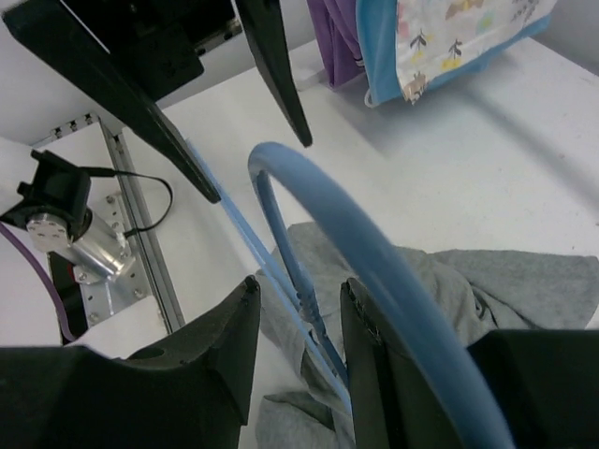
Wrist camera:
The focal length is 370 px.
Find which of the surface at (x=447, y=296) and the surface at (x=387, y=132) lies farther from the camera.
1) the surface at (x=387, y=132) 2) the surface at (x=447, y=296)
-> 1
I'd like the distance from the camera to the surface at (x=34, y=292).
1) 19.7 inches 2) 38.9 inches 3) 27.7 inches 4) 14.0 inches
-> 1
Find the distance between the surface at (x=479, y=129) and the camera.
1) 29.6 inches 2) 42.0 inches 3) 59.6 inches 4) 20.9 inches
-> 4
